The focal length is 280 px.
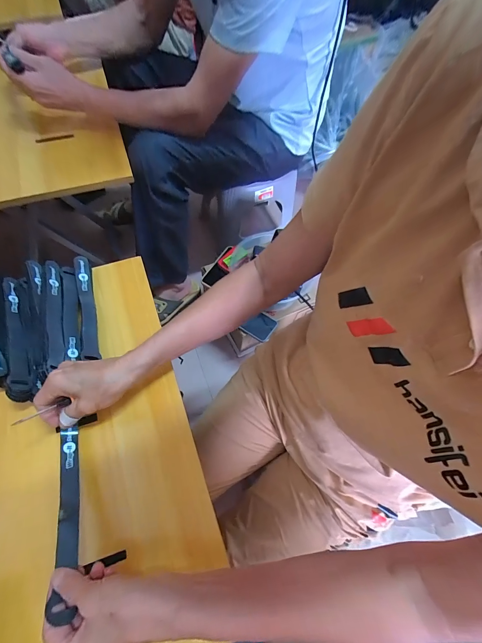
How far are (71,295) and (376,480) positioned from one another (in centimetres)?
49.2

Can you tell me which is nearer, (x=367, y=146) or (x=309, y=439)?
(x=367, y=146)

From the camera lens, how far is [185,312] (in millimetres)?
335

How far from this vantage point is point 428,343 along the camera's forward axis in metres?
0.205

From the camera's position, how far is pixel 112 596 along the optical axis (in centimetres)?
18.2

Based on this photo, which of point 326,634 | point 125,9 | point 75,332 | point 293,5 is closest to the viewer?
point 326,634

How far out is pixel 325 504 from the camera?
40.3 cm

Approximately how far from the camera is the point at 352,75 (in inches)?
52.52

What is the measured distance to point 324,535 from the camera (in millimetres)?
392

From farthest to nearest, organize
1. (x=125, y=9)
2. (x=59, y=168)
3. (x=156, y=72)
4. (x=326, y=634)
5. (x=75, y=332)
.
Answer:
1. (x=156, y=72)
2. (x=125, y=9)
3. (x=59, y=168)
4. (x=75, y=332)
5. (x=326, y=634)

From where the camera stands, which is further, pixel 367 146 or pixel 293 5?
pixel 293 5

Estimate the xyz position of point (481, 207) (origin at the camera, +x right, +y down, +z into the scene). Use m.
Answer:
(0.116, -0.053, 0.157)

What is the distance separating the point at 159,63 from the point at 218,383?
0.937 meters

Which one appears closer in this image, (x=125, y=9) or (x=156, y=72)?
(x=125, y=9)

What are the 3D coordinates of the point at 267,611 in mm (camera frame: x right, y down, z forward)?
(19, 232, 194)

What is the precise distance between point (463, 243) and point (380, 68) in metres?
2.231

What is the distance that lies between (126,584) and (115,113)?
0.780m

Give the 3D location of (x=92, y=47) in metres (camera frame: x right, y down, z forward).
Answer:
(-0.359, -0.630, 0.702)

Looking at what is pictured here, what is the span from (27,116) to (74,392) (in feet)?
2.392

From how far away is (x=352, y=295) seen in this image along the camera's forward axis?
254mm

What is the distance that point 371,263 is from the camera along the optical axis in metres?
0.234

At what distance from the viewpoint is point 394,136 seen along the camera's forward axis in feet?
0.654

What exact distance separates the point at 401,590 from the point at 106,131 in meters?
0.897
